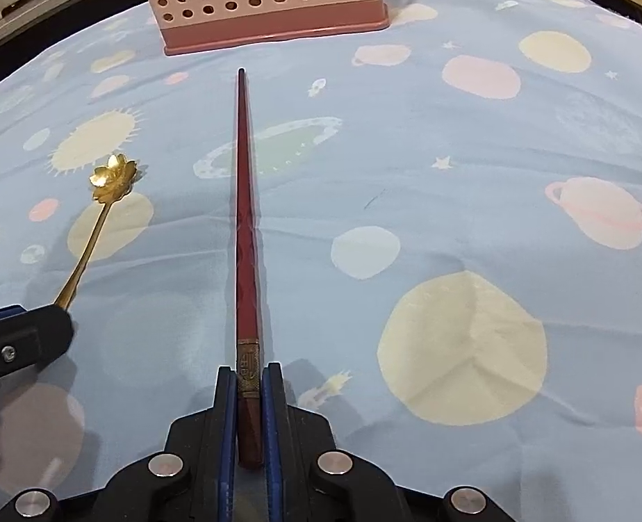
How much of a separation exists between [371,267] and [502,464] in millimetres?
79

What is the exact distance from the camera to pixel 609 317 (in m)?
0.124

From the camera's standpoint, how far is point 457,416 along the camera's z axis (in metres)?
0.113

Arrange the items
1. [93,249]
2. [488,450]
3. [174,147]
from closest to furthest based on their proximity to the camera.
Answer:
[488,450] < [93,249] < [174,147]

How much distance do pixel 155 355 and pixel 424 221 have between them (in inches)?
4.32

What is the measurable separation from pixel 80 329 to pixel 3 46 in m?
0.662

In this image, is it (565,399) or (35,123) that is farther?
(35,123)

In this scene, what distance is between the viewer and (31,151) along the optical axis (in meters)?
0.255

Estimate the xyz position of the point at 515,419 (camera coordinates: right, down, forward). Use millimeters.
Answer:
(57, 44, 109)

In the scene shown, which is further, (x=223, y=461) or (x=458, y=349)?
(x=458, y=349)

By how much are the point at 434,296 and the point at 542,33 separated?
252 mm

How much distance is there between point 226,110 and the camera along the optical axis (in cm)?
23.4

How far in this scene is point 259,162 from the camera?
0.647ft

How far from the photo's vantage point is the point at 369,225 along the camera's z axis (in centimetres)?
16.3

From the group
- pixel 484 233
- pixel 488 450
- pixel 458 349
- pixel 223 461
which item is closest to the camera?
pixel 223 461

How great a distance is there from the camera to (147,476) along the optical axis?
0.065 meters

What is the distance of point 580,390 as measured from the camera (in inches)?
4.35

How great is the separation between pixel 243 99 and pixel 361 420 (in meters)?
0.190

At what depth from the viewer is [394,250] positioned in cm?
15.4

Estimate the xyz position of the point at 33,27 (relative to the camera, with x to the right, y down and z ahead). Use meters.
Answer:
(-0.445, -0.391, 0.507)

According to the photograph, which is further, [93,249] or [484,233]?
[93,249]

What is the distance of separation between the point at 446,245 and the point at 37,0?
2.452 feet

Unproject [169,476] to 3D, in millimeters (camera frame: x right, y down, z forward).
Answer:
(-26, 39, 67)
